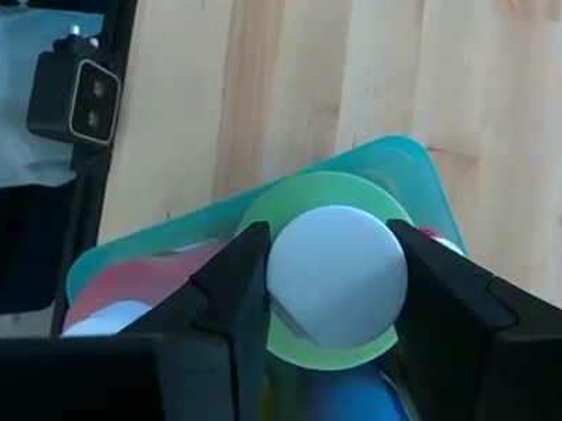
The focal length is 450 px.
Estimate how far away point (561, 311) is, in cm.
6.4
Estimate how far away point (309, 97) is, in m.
0.29
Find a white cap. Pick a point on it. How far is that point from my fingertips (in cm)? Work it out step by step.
Where the fingertips would meet: at (338, 243), depth ≈ 10.9 cm
White cap: at (338, 268), depth ≈ 8.7 cm
Forward = object depth − fingertip depth = 8.7 − 10.9 = -2.2 cm
Right of the fingertips ≈ -0.2 cm
Down from the fingertips ≈ 0.1 cm
Distance = √(forward² + right² + down²) = √((-2.2)² + (-0.2)² + 0.1²) = 2.2 cm
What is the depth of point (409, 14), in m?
0.29
